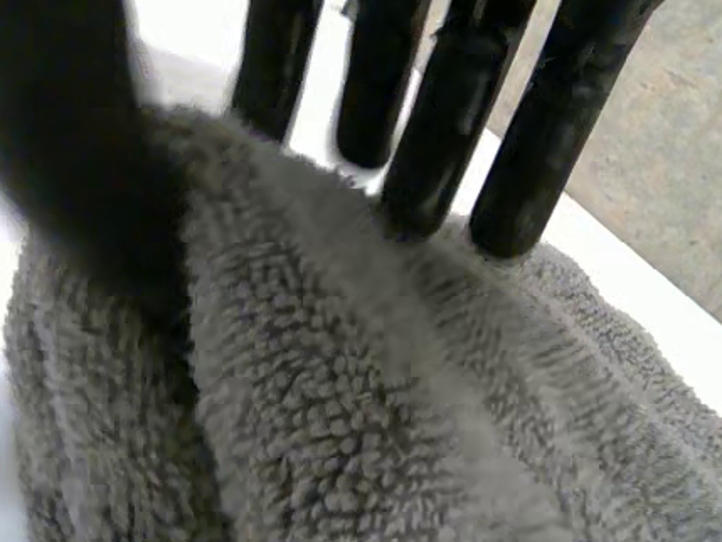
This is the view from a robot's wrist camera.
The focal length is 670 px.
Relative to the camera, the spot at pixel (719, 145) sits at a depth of 60.7 cm.
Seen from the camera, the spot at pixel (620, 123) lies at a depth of 66.1 cm.
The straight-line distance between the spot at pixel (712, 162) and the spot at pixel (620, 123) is 9.1 cm.
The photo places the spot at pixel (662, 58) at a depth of 63.6 cm.
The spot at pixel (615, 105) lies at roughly 66.3 cm from the camera.
